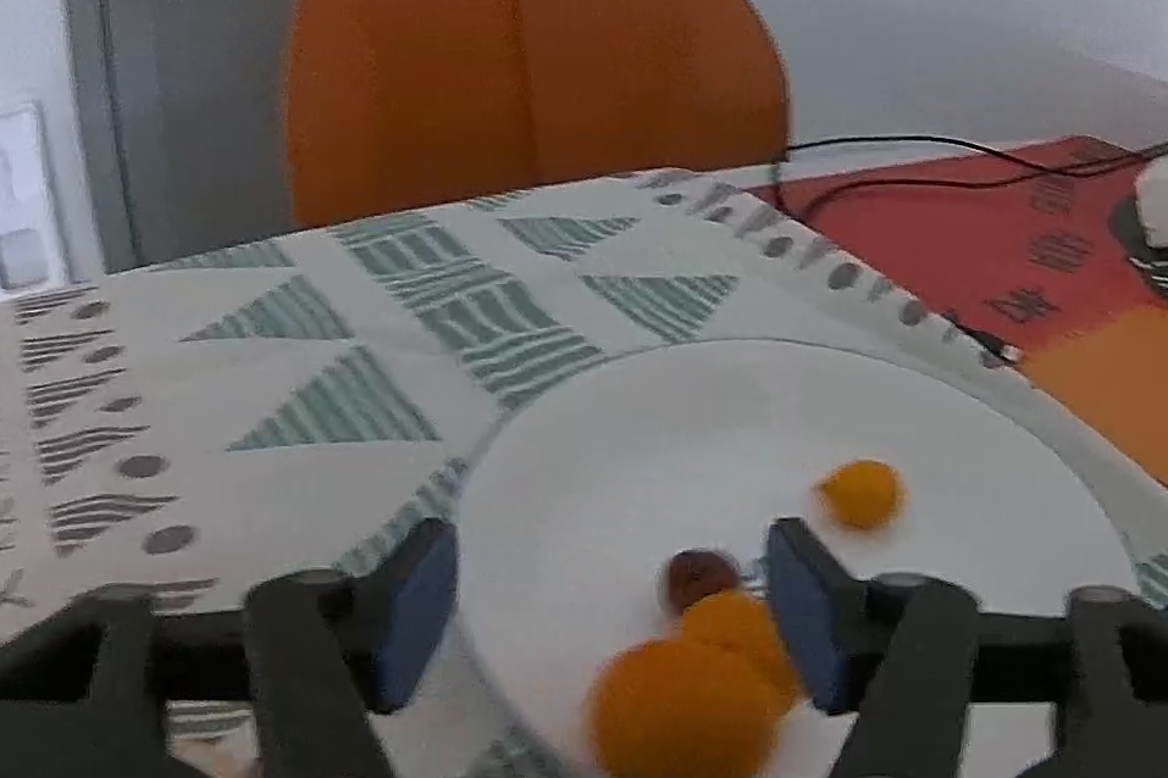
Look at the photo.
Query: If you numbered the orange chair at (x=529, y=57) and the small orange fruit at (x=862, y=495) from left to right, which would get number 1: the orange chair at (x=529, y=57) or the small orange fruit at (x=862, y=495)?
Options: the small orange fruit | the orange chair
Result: the orange chair
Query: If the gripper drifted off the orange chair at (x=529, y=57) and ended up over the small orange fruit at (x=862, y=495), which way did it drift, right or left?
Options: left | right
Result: right
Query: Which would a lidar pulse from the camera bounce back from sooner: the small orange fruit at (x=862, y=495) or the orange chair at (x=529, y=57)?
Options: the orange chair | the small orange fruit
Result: the small orange fruit
